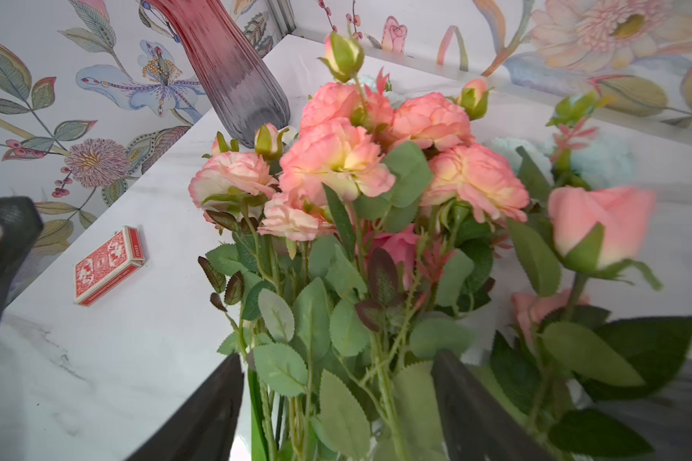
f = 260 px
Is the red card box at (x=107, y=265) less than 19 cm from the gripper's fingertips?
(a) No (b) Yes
(a) No
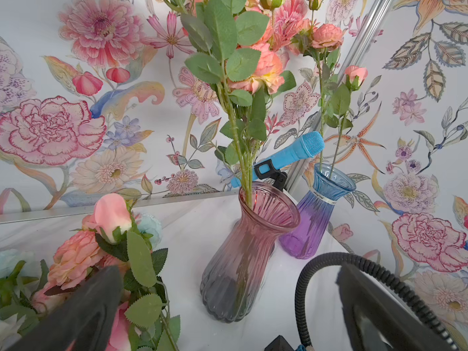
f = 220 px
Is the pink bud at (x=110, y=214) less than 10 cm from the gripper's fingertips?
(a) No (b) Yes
(a) No
